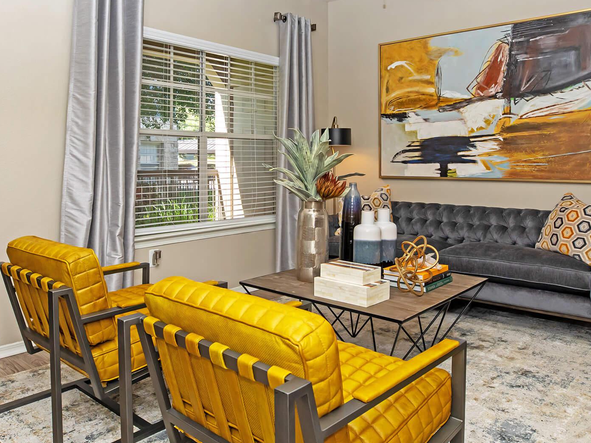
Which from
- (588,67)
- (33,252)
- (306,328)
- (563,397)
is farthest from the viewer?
(588,67)

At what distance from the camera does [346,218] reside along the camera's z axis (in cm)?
300

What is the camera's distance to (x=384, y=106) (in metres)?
5.07

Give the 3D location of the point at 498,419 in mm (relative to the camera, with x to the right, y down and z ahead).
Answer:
(935, 907, 2413)

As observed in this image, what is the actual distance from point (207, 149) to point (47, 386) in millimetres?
2229

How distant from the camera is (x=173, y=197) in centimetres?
423

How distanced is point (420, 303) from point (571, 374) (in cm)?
112

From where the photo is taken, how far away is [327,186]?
9.17ft

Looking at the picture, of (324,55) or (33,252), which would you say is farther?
(324,55)

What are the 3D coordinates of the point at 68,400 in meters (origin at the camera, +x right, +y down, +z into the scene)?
(-1.13, 0.89, 2.71)

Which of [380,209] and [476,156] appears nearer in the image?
[380,209]

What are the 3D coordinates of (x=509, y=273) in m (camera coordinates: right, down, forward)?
(1.46, 0.35, 3.49)

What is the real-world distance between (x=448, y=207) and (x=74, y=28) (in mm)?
3250

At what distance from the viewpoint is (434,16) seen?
466cm

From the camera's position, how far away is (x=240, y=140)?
472cm

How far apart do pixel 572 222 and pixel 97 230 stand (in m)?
3.30

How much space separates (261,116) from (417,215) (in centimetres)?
172

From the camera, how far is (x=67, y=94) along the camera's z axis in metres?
3.47

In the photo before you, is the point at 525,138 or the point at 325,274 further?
the point at 525,138

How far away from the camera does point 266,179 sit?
4990mm

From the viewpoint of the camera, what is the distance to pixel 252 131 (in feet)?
15.8

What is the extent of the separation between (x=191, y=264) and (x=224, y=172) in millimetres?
849

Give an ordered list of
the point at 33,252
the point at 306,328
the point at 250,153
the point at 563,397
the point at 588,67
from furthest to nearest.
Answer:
the point at 250,153, the point at 588,67, the point at 563,397, the point at 33,252, the point at 306,328
